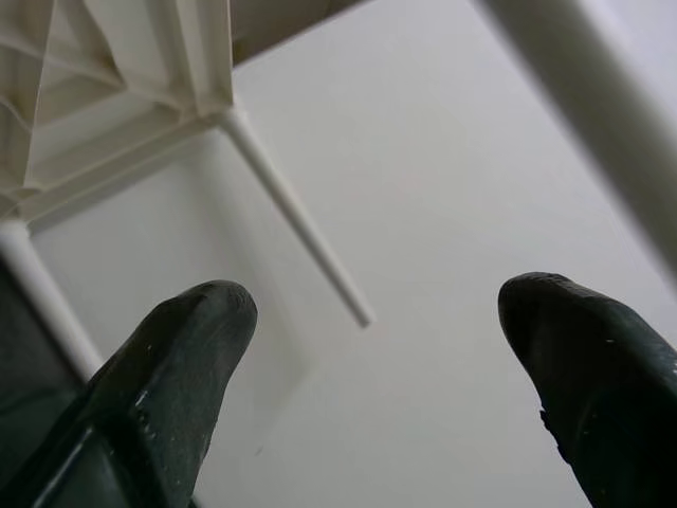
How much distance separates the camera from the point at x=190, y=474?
approximately 7.3 cm
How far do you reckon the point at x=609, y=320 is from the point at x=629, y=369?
approximately 0.9 cm
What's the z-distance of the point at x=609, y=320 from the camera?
approximately 6.9 cm
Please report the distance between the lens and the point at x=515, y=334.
approximately 9.6 cm
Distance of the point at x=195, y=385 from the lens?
approximately 7.2 cm
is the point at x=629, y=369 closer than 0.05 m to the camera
no
